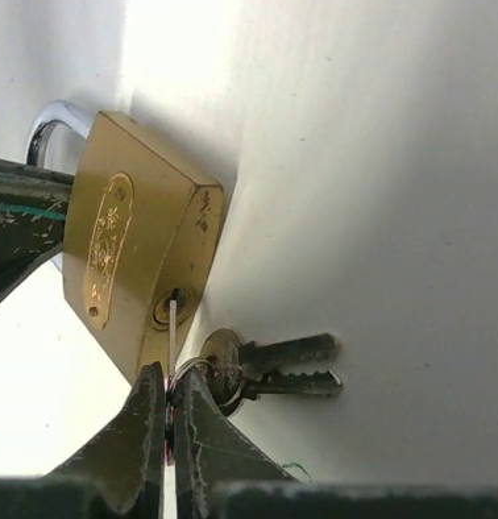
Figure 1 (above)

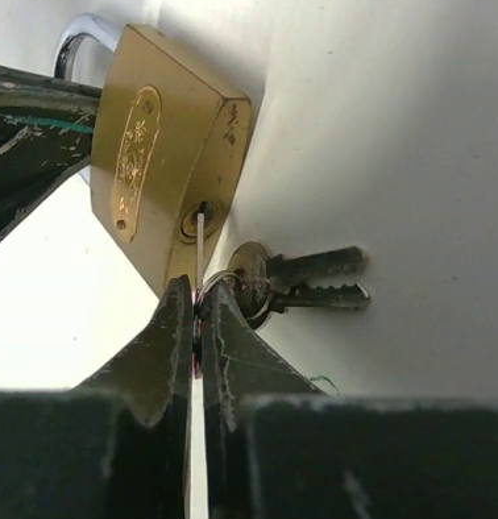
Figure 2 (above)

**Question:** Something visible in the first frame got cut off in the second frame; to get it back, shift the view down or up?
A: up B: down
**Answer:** A

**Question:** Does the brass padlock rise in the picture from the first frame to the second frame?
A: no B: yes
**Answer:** B

